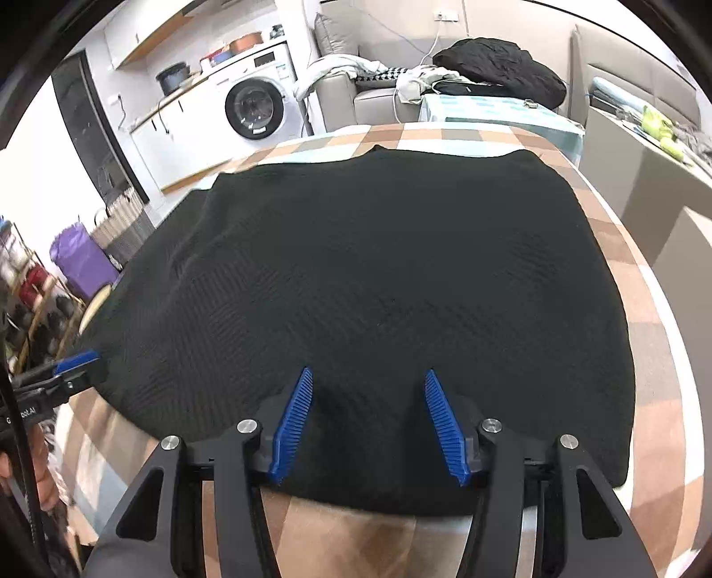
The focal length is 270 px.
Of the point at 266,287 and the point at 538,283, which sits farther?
the point at 266,287

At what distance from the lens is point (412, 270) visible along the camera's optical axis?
16.6 cm

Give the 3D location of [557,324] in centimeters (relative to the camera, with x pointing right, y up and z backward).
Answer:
(11.2, -1.0, -13.0)

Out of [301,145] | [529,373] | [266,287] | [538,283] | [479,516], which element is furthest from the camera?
[301,145]

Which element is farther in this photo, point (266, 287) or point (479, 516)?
point (266, 287)

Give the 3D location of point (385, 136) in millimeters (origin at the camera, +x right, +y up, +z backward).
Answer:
(35, 308, -416)

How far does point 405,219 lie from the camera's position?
19.4 centimetres

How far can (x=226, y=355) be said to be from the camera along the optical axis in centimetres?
15.2

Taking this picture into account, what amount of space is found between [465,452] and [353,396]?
7.1 centimetres

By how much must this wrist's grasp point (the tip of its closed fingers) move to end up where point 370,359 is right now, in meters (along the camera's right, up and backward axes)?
(0.001, 0.010, -0.008)

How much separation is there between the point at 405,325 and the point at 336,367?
1.69 inches

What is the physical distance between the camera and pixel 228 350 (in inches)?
6.05

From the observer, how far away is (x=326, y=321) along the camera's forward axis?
0.154 meters

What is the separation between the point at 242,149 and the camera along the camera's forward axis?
1.769m

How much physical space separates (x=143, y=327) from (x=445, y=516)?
26.3cm

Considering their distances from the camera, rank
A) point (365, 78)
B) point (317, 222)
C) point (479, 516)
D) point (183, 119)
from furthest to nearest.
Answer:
1. point (183, 119)
2. point (365, 78)
3. point (317, 222)
4. point (479, 516)

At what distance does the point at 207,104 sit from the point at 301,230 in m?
2.297

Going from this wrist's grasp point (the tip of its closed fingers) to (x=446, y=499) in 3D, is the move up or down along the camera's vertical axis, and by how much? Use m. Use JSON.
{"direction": "down", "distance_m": 0.048}

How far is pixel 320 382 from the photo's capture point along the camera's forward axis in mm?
132

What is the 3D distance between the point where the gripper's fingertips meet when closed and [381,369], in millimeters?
10

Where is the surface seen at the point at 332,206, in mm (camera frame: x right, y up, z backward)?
(-29, 89, -226)

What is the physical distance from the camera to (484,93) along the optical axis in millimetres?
1052

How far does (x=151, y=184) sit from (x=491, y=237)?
324.8 centimetres

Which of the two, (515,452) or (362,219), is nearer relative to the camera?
(515,452)

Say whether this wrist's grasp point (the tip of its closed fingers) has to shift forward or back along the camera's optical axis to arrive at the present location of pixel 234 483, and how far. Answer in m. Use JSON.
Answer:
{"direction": "back", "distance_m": 0.079}

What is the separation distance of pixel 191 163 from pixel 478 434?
283.4 cm

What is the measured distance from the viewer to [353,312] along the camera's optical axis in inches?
6.08
